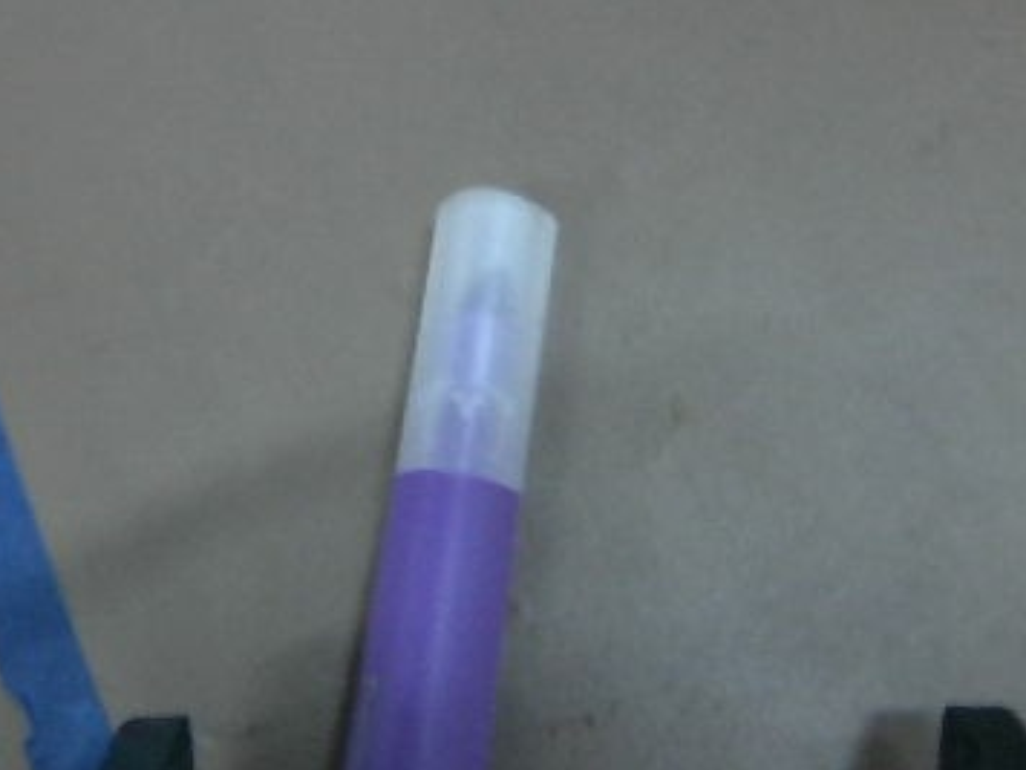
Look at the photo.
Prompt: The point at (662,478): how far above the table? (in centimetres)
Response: It's 0.0cm up.

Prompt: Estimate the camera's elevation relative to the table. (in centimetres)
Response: The camera is at 16.5cm.

